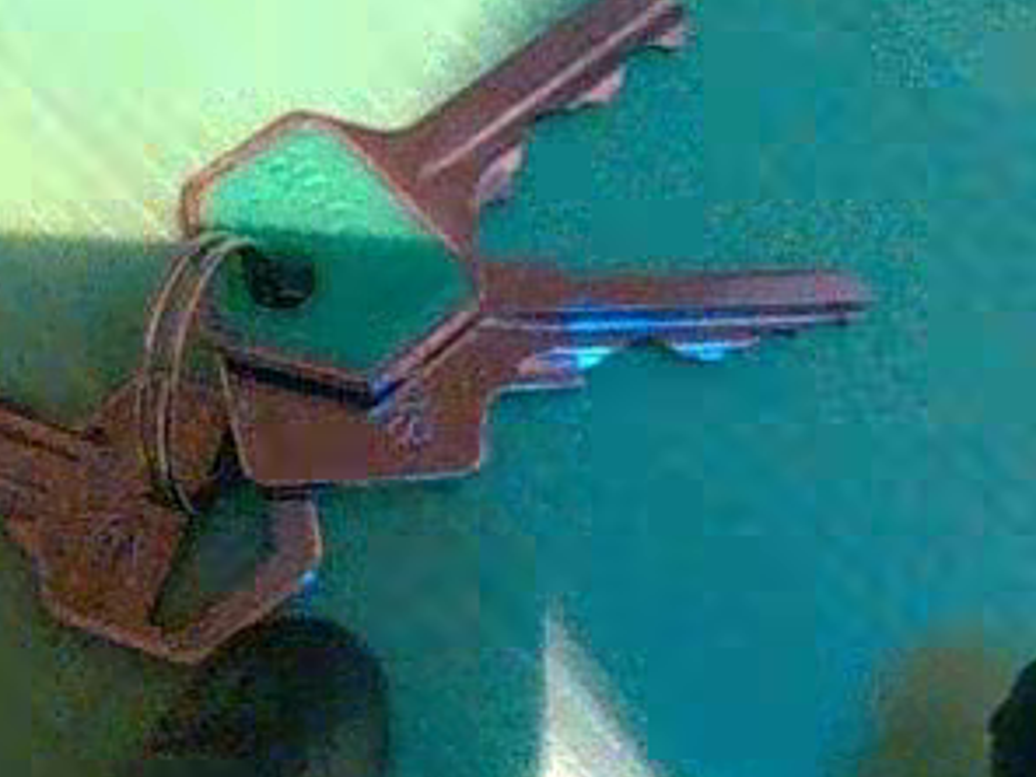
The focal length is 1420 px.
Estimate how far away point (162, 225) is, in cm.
11.7
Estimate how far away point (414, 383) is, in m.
0.114
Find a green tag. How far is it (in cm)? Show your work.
Pixel: (306, 197)
Edge pixels: (226, 172), (397, 353)
Size in pixels = sqrt((397 - 226)^2 + (353 - 172)^2) = 249 px
True size: about 2.1 cm
Depth = focal length * true size / size in pixels = 1420 * 2.1 / 249 = 12.0 cm
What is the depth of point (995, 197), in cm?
12.7
